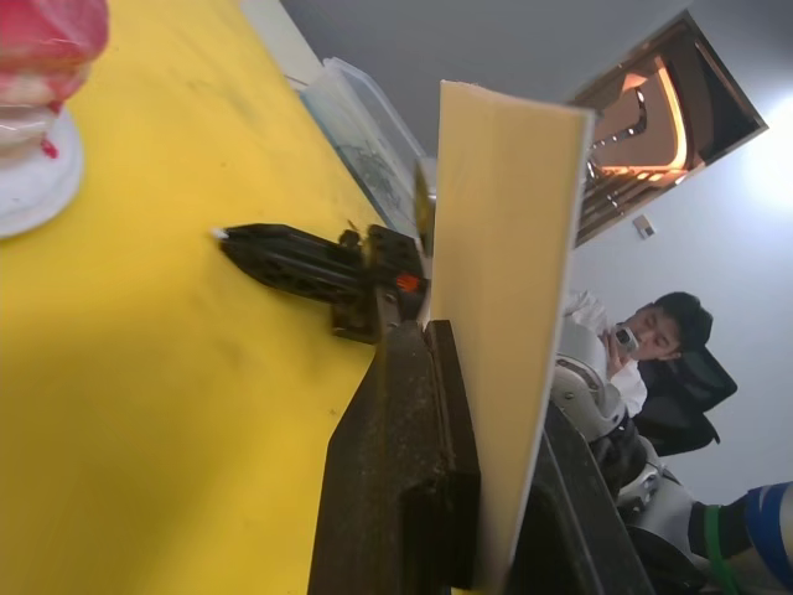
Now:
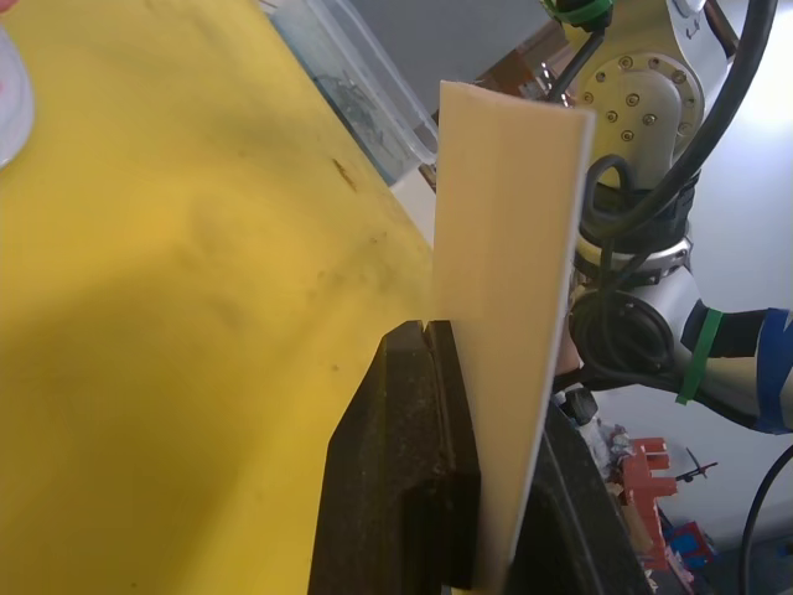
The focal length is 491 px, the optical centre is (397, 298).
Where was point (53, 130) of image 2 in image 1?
[96, 189]
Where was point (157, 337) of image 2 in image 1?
[165, 370]
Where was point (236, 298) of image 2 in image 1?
[241, 340]
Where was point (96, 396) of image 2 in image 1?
[104, 416]
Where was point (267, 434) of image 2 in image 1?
[257, 466]
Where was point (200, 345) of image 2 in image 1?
[202, 380]
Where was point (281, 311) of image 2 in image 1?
[283, 355]
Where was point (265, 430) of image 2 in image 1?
[256, 462]
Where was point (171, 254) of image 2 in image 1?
[185, 298]
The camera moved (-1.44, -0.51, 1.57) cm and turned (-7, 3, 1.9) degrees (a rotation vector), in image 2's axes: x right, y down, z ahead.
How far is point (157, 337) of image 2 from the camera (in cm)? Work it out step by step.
Same point in image 1: (165, 370)
Lens distortion: small
With the camera's turn undone = (165, 370) rotated by (7, -3, -1.9) degrees = (137, 319)
Parallax in x = 137 - 157 = -20 px
Pixels from centre = 137 - 397 = -260 px
Depth = (focal length × move right - pixels from centre × move ahead) / parallax = (491 × (-1.44) - (-260) × 1.57) / (-20) = (-707.04 - (-408.2)) / (-20) = -298.84 / (-20) = 14.9 cm
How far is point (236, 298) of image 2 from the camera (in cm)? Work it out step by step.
Same point in image 1: (241, 340)
Lens distortion: small
With the camera's turn undone = (241, 340) rotated by (7, -3, -1.9) degrees = (213, 286)
Parallax in x = 213 - 236 = -23 px
Pixels from centre = 213 - 397 = -184 px
Depth = (focal length × move right - pixels from centre × move ahead) / parallax = (491 × (-1.44) - (-184) × 1.57) / (-23) = (-707.04 - (-288.88)) / (-23) = -418.16 / (-23) = 18.2 cm
